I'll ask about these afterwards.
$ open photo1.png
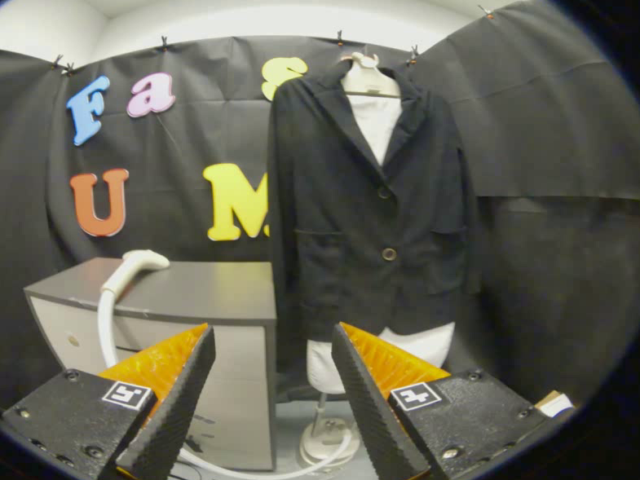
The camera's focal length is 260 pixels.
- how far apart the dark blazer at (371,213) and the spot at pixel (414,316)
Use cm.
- about 24.5 cm
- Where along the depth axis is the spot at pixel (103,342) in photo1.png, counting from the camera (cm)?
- about 25.1 cm
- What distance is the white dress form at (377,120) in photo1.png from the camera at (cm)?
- about 46.7 cm
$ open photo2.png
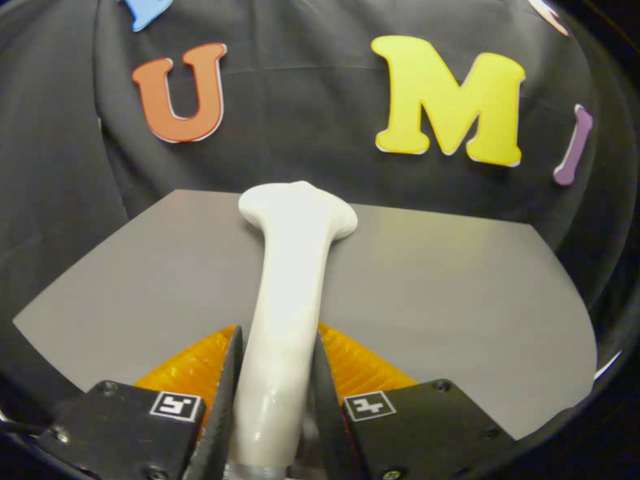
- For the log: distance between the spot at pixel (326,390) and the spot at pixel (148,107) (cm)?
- about 74.0 cm
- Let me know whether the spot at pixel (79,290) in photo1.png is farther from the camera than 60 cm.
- no
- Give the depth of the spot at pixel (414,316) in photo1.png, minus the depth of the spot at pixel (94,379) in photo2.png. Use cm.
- 38.4 cm
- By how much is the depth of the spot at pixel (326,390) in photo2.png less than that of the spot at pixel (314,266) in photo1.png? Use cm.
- 37.0 cm
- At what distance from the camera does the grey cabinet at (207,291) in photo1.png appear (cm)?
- about 44.5 cm
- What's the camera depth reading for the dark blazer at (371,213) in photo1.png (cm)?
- about 46.6 cm
